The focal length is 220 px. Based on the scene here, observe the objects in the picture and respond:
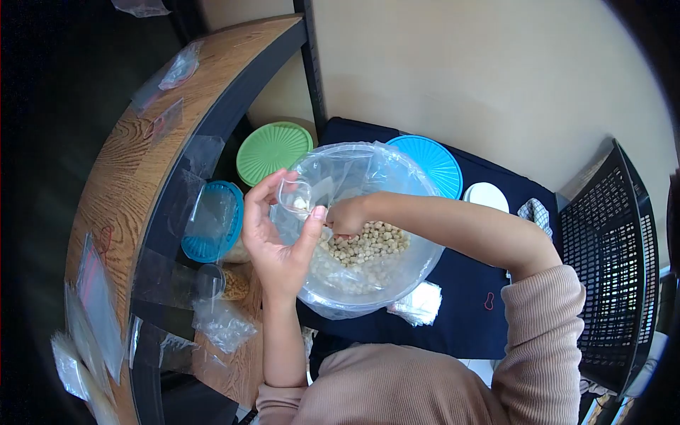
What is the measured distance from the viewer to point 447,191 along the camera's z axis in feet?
1.490

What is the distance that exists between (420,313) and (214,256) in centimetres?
47.5

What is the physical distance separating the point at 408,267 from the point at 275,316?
206 mm

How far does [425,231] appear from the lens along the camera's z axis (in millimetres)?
223

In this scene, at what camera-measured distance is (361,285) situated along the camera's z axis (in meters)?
0.323

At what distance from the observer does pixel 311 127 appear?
599 mm

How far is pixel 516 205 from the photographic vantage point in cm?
45.4

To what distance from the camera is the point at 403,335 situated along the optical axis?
14.72 inches

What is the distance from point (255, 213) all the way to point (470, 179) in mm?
483

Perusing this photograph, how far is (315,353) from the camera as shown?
451mm

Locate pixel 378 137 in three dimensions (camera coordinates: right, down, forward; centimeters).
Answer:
(6.5, -21.6, 51.4)

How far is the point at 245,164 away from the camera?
511 millimetres

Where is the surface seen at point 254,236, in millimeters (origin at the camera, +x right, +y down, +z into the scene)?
(-82, 11, 171)

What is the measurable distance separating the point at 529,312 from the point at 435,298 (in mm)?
252

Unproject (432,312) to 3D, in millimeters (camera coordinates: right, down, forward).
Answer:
(154, 170, 373)

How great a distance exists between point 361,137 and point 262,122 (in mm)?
388

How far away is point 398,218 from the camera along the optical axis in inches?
9.36

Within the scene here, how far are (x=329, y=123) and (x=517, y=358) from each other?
1.966ft
